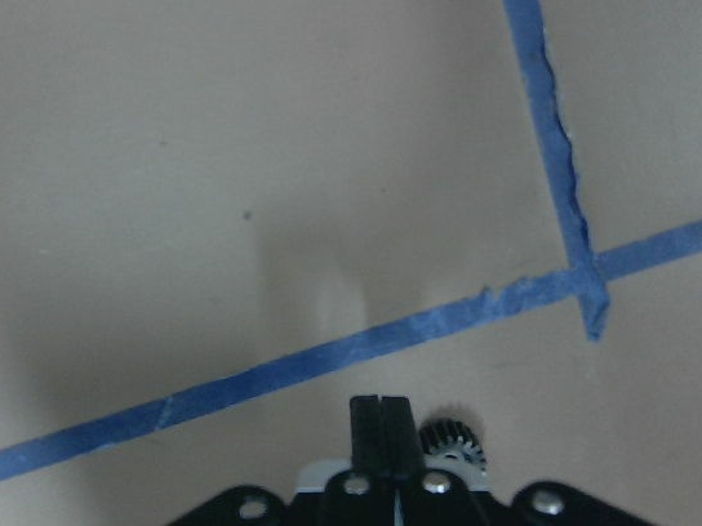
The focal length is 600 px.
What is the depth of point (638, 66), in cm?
17.6
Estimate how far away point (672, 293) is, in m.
0.190
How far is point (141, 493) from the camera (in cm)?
19.3
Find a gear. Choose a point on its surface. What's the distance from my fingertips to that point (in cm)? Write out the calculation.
Where the fingertips would meet: pixel (378, 432), depth ≈ 16.0 cm
Gear: pixel (445, 436), depth ≈ 19.3 cm
Forward = object depth - fingertip depth = 19.3 - 16.0 = 3.3 cm
Right of the fingertips ≈ 2.4 cm
Down from the fingertips ≈ 1.3 cm
Distance = √(forward² + right² + down²) = √(3.3² + 2.4² + 1.3²) = 4.3 cm
